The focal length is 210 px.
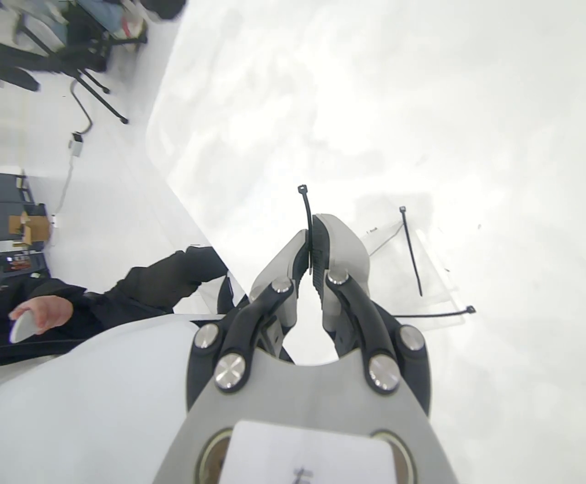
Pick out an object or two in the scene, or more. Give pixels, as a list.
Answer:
- clear plastic sheet (440, 293)

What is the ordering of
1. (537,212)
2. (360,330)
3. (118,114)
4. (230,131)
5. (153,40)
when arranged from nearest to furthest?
(360,330) → (537,212) → (230,131) → (153,40) → (118,114)

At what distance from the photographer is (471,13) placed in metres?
0.17

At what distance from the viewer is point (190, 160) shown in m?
0.36

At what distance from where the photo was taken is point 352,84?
220 mm

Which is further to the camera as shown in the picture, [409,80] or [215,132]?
[215,132]

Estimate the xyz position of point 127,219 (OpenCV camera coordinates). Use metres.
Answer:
(-1.759, -0.064, 1.957)

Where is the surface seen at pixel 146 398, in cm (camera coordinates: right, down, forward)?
(-18.4, 19.3, 22.8)

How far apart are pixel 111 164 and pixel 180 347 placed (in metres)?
2.61

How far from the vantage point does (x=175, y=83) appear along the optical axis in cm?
36.9

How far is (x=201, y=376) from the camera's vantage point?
0.200 ft

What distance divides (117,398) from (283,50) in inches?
17.45

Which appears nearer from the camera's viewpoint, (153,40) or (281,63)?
(281,63)

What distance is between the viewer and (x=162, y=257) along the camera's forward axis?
67.75 inches

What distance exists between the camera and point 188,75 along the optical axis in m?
0.35

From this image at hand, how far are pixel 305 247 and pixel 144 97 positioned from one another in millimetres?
2323

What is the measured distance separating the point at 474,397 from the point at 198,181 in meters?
0.45

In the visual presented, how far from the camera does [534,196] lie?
0.16 metres
